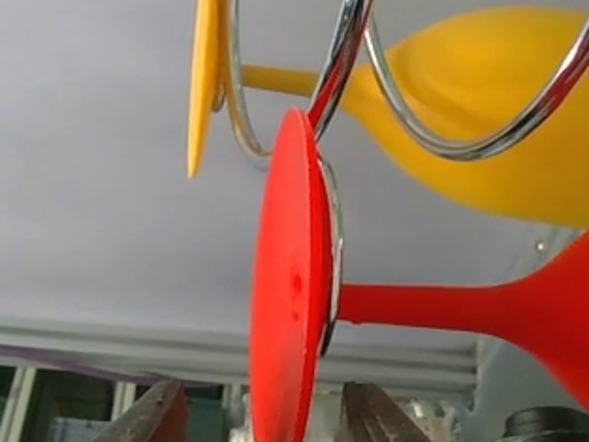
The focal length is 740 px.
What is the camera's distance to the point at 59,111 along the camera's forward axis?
0.48 metres

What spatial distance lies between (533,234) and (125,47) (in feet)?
1.06

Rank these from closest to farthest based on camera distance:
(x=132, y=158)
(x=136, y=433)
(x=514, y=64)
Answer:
(x=136, y=433)
(x=514, y=64)
(x=132, y=158)

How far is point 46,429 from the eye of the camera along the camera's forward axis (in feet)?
7.45

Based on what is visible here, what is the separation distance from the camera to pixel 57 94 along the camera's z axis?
0.47 m

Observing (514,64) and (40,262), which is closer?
(514,64)

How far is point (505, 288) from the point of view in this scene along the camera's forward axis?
0.553 feet

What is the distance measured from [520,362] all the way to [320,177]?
0.48 metres

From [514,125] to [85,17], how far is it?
0.32 metres

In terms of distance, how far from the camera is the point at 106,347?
0.62 m

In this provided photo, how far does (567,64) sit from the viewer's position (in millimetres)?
169

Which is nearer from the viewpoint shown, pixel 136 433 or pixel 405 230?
pixel 136 433

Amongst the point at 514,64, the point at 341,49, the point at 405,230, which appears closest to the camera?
the point at 341,49

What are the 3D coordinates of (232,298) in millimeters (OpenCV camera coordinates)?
(-51, 64, 612)

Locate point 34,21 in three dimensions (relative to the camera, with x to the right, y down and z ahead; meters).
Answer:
(-0.149, -0.113, 0.439)

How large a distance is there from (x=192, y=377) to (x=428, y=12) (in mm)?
363

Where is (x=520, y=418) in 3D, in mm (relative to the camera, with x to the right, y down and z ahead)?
(88, 77, 282)

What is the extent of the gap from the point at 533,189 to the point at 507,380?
0.35m

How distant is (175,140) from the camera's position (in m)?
0.50

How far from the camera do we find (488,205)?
0.28 m

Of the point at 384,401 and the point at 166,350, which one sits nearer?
the point at 384,401

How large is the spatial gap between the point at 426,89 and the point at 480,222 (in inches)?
12.59

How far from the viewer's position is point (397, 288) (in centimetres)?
16.3
